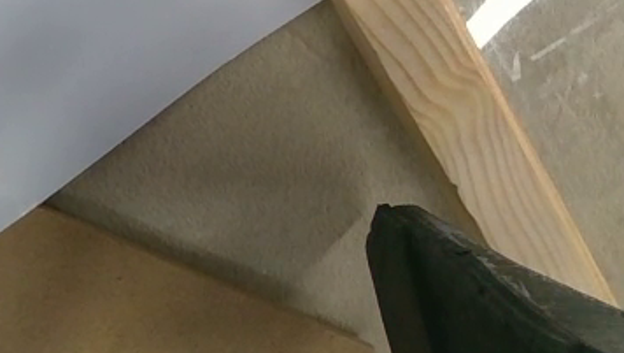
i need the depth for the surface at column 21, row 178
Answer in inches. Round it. 6 inches
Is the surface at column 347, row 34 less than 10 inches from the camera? Yes
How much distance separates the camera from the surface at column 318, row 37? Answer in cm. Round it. 15 centimeters
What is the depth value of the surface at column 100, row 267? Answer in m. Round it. 0.16 meters
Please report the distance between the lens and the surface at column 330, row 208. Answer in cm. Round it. 16 centimeters
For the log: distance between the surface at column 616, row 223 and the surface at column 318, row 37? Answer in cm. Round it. 8 centimeters
